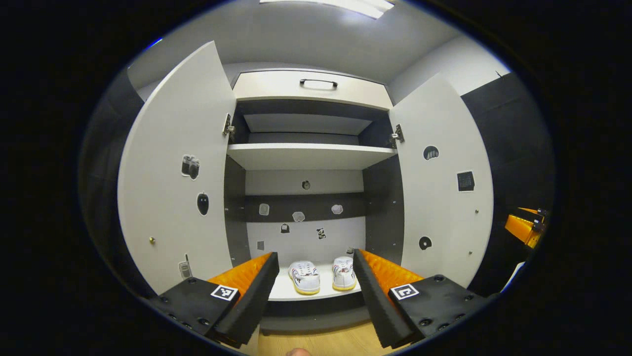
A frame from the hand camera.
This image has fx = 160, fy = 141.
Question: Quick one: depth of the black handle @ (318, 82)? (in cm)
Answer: approx. 37.5 centimeters

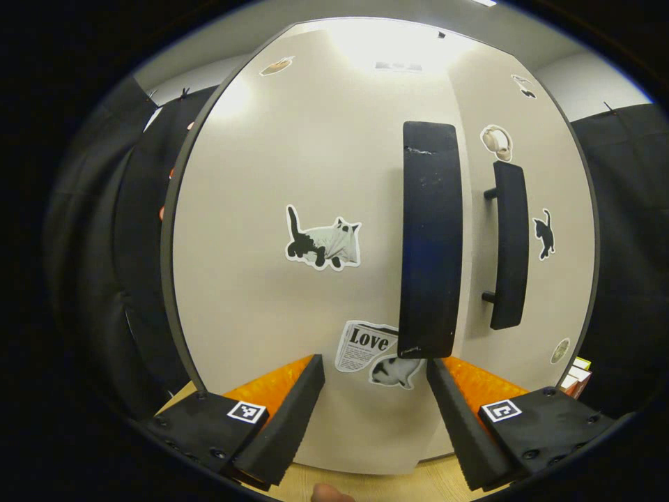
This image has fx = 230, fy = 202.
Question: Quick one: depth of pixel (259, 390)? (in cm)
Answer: approx. 9.0 centimeters

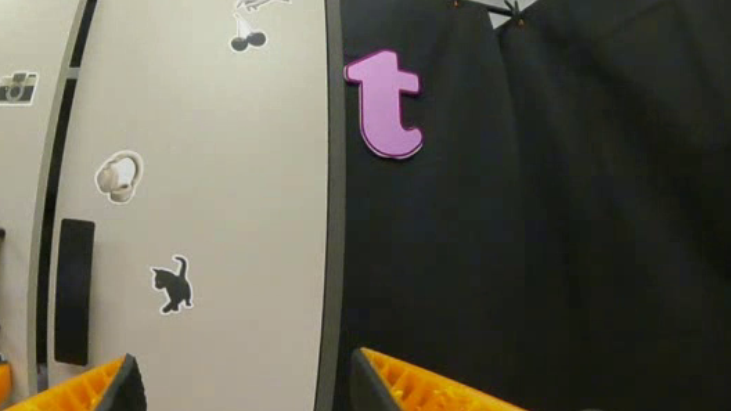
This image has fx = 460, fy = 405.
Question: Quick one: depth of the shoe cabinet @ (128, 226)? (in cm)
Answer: approx. 34.5 centimeters

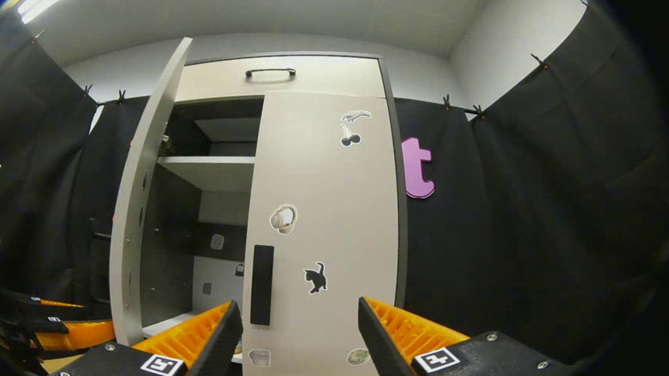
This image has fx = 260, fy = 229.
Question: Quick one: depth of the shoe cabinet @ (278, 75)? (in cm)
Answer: approx. 59.0 centimeters

